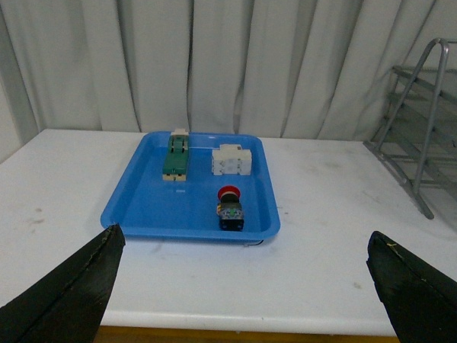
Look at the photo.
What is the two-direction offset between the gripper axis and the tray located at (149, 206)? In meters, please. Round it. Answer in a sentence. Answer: In gripper coordinates, pointing the fingers straight at the tray located at (149, 206) calls for a shift of 0.12 m left and 0.25 m down.
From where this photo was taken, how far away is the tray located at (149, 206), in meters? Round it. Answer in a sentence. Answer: The tray located at (149, 206) is at a depth of 0.51 m.
